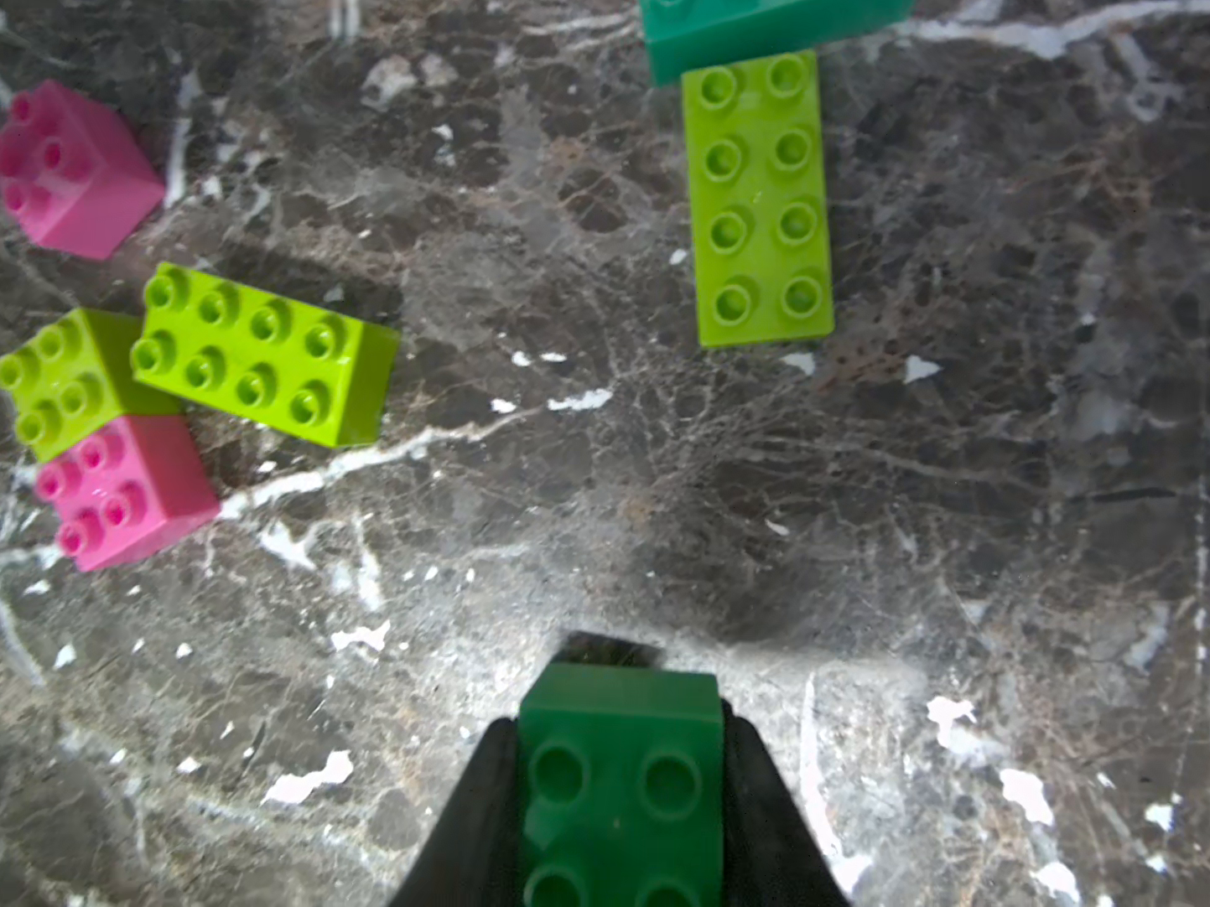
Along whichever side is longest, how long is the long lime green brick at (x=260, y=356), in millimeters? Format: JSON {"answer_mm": 67}
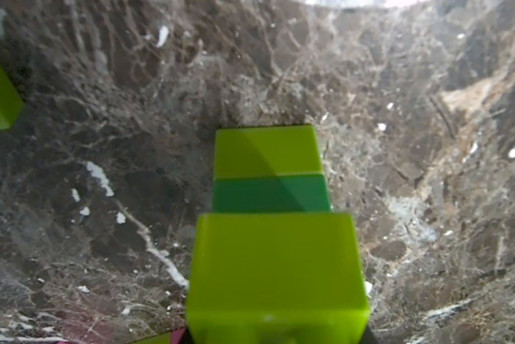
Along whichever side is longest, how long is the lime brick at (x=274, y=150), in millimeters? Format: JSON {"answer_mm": 31}
